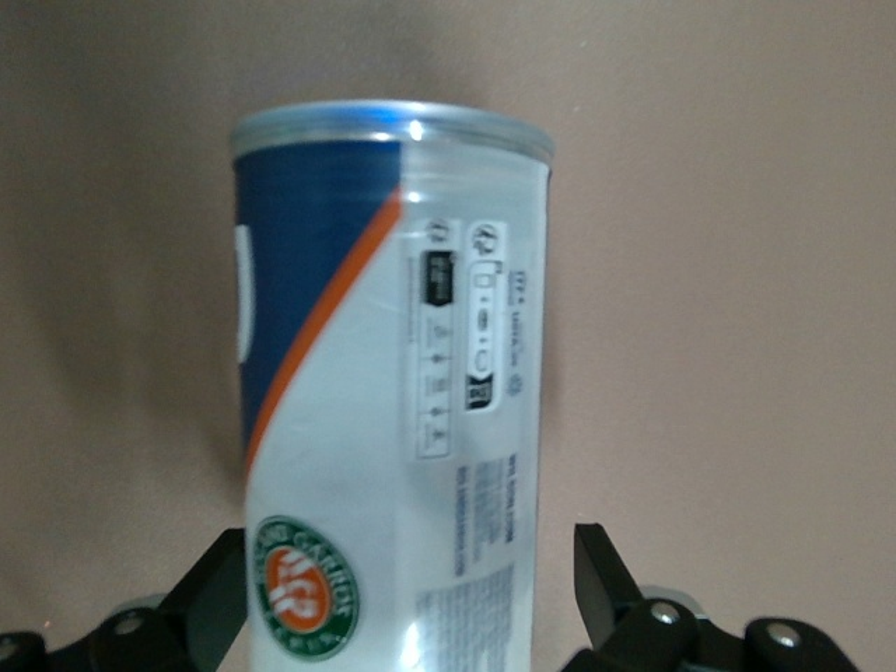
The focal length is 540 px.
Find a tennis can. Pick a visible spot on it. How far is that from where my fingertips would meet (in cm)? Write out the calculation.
Where the fingertips would meet: pixel (415, 535), depth ≈ 16.4 cm
Tennis can: pixel (391, 364), depth ≈ 10.1 cm
Ahead = object depth - fingertip depth = 10.1 - 16.4 = -6.3 cm
Right of the fingertips ≈ 0.0 cm
Down from the fingertips ≈ -5.5 cm
Total distance = √(ahead² + right² + down²) = √((-6.3)² + 0.0² + (-5.5)²) = 8.4 cm
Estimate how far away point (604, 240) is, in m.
0.18
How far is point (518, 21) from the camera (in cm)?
16.5
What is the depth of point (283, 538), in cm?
10.6
